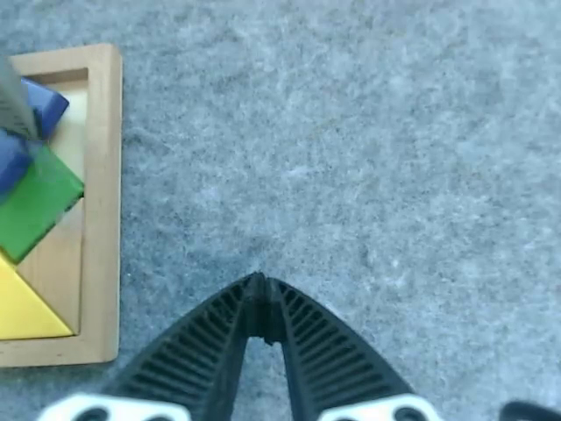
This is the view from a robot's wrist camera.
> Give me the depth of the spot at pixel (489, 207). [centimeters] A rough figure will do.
14 centimeters.
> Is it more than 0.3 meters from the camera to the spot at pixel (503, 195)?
No.
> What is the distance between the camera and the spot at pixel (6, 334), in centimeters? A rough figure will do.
14 centimeters.
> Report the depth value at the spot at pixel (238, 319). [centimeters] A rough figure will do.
10 centimeters.
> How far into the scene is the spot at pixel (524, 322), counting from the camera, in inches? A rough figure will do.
5 inches.
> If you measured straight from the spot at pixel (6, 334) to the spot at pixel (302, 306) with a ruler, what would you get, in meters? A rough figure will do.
0.11 meters.
